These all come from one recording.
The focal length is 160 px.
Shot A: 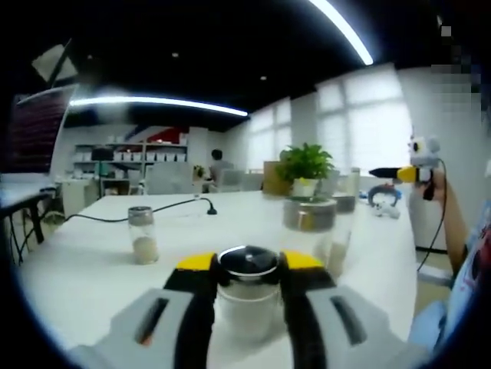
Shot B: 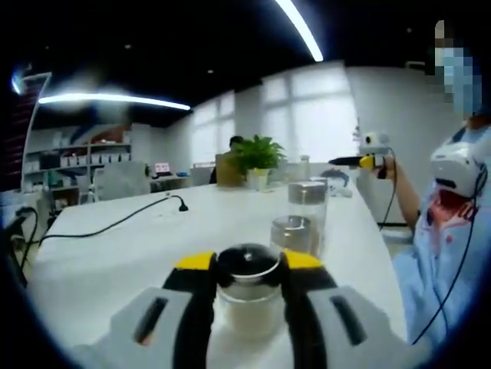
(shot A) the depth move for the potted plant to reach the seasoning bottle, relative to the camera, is closer
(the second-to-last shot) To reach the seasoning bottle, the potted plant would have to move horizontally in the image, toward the left.
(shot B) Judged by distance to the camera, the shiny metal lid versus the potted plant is closer.
